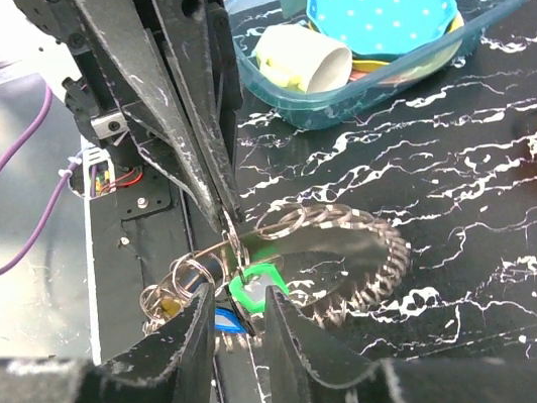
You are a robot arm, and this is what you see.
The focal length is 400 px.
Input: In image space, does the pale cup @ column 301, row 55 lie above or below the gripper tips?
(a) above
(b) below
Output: (a) above
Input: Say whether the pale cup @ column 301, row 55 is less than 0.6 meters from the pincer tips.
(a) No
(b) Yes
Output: (b) Yes
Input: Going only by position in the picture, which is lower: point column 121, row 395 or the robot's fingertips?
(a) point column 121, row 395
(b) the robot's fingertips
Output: (a) point column 121, row 395
